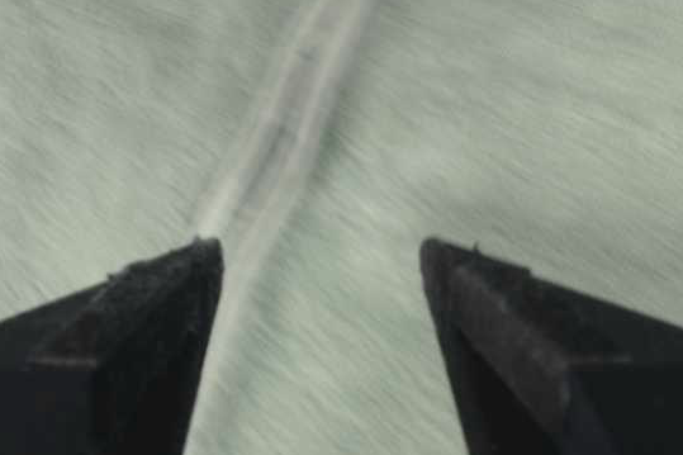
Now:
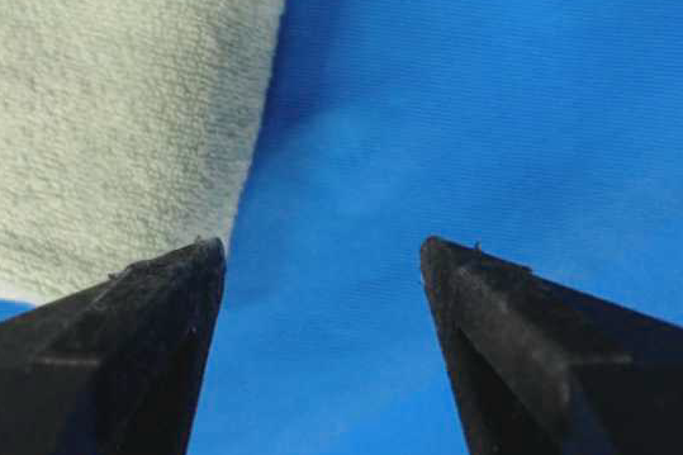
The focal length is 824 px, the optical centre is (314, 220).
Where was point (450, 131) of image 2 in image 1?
out of view
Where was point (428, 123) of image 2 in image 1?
out of view
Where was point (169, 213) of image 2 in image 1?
out of view
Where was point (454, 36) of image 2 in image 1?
out of view
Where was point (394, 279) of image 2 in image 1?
out of view
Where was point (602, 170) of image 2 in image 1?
out of view
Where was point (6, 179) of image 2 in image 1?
out of view
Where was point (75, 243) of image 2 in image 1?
out of view
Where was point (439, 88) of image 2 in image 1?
out of view
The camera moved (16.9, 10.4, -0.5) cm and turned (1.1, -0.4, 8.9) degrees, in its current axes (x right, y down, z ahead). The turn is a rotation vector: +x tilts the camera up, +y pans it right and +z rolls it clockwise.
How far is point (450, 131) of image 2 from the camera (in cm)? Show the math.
In image 1: out of view, so can't triangulate
Depth ≈ 29.0 cm
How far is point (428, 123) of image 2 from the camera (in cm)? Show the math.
In image 1: out of view, so can't triangulate
Depth ≈ 29.0 cm
